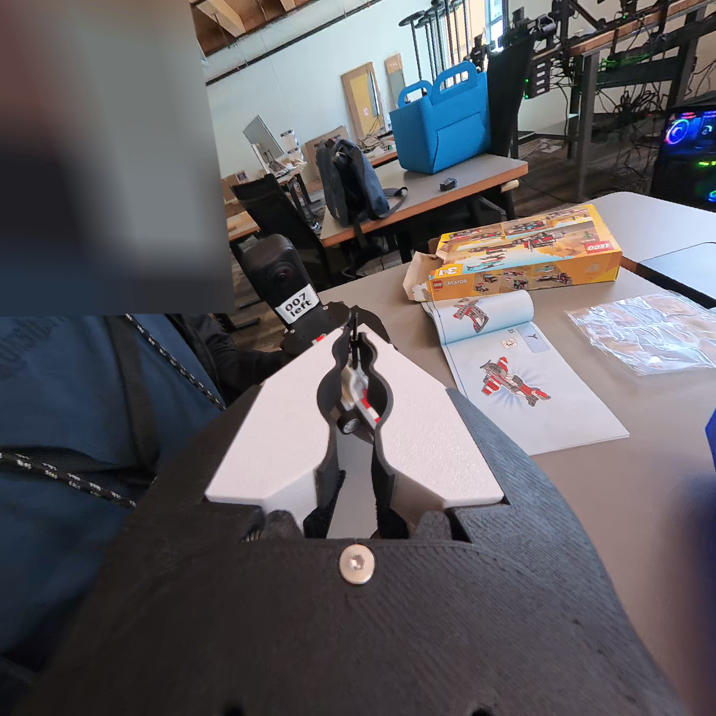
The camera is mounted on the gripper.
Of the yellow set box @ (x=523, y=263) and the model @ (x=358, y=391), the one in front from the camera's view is the model.
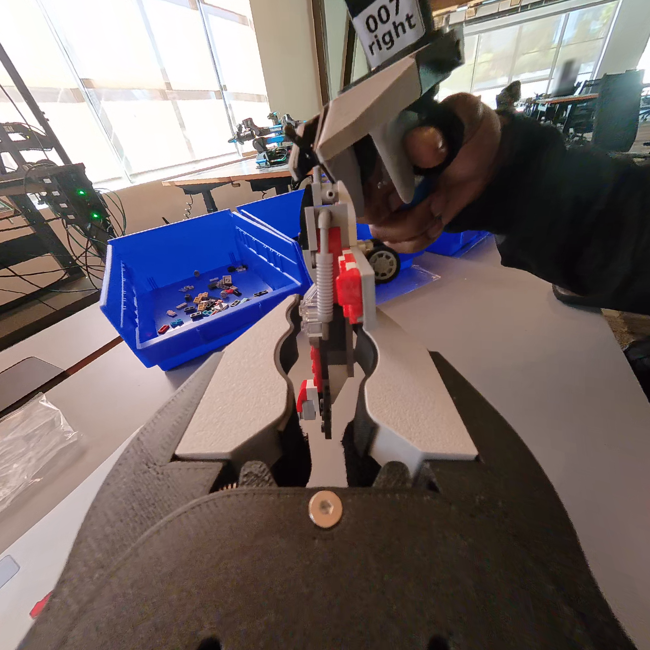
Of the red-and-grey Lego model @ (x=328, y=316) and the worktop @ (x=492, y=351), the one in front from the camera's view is the red-and-grey Lego model.
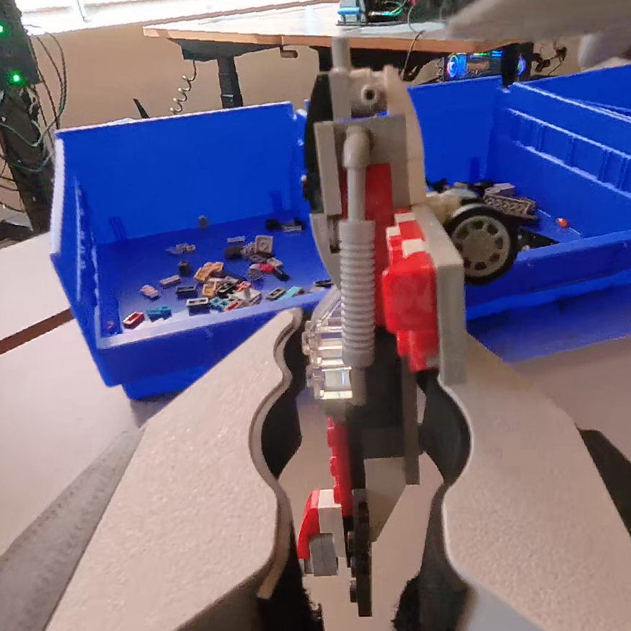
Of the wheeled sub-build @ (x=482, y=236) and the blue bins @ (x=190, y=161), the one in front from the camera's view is the wheeled sub-build.
